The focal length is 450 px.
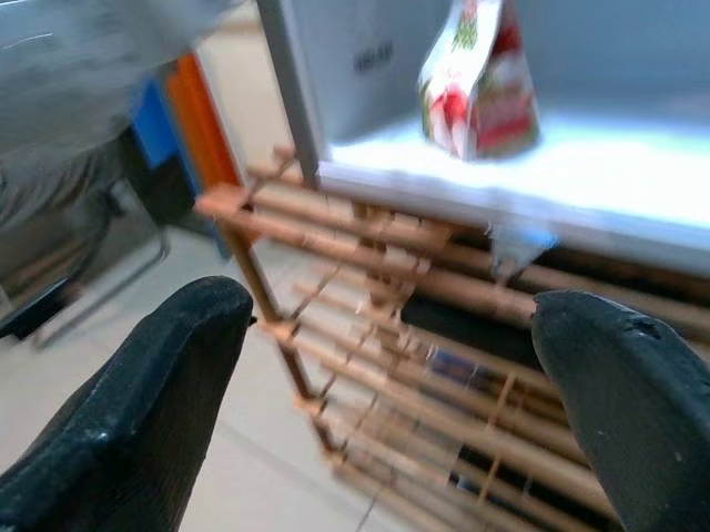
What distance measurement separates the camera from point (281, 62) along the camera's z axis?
352mm

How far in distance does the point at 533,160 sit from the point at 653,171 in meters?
0.07

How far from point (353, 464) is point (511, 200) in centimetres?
64.9

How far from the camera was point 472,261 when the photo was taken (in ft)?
1.04

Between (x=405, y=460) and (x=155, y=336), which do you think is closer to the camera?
(x=155, y=336)

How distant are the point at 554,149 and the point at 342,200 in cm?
18.0

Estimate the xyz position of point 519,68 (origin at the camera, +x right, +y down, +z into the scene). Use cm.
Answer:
(11.6, -13.5, 31.0)

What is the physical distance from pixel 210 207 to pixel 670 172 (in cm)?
37.8

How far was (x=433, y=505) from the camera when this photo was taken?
764 millimetres

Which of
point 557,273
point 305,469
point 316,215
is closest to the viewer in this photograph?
point 557,273

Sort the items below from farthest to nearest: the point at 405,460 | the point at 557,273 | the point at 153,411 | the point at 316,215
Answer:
1. the point at 405,460
2. the point at 316,215
3. the point at 557,273
4. the point at 153,411

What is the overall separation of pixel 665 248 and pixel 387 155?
203 millimetres

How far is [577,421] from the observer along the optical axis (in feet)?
0.28

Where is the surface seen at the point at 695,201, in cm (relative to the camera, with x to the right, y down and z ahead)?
(19.8, -3.5, 25.7)

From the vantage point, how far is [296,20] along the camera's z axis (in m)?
0.34

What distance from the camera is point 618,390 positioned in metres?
0.07

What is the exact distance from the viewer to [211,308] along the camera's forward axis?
82mm

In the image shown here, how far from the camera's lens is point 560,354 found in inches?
3.59

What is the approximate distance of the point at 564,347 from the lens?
8.9cm

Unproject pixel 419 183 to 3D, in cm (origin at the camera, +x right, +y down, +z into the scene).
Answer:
(5.0, -5.9, 33.9)

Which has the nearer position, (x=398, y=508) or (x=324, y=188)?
(x=324, y=188)

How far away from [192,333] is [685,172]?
320 millimetres

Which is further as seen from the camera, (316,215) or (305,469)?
(305,469)
